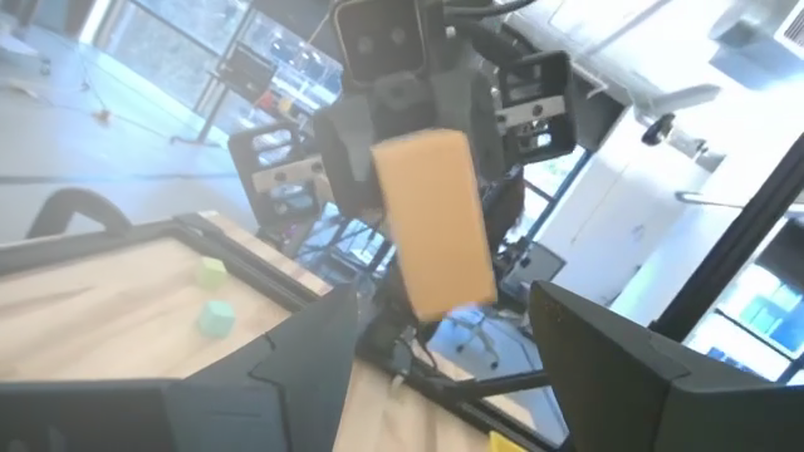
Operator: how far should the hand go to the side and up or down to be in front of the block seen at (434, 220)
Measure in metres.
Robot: left 0.001, then up 0.013
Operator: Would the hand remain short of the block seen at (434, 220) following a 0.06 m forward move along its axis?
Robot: nope
